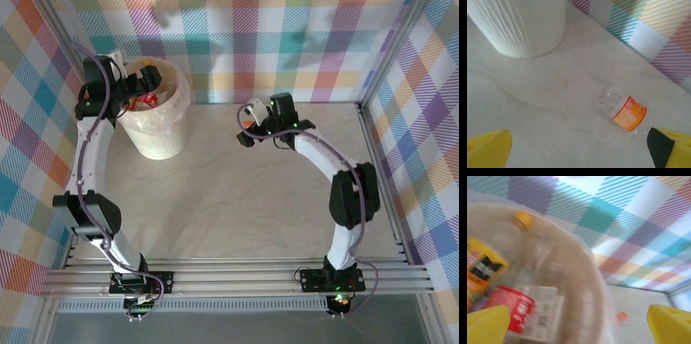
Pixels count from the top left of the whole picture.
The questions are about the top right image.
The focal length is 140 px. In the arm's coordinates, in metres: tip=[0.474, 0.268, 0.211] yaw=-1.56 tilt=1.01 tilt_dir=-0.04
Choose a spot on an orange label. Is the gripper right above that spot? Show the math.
Orange label: pixel (625, 112)
Going straight down, the gripper lands at: (571, 157)
Offset right in the image ≈ 0.095 m
Offset up in the image ≈ 0.067 m
Image right, in the arm's axes = (cos(yaw), sin(yaw)) = (cos(-1.56), sin(-1.56)) = (0.011, -1.000)
Image up, in the arm's axes = (-sin(yaw), cos(yaw)) = (1.000, 0.011)
Move = offset right × image right + offset up × image up = 0.095 × (0.011, -1.000) + 0.067 × (1.000, 0.011) = (0.068, -0.094) m
Target = tip + move = (0.474, 0.268) + (0.068, -0.094) = (0.542, 0.174) m
Length of the move = √(0.068² + (-0.094)²) = 0.116 m
Lined up (within 0.02 m)? 0.116 ≥ 0.02, so no
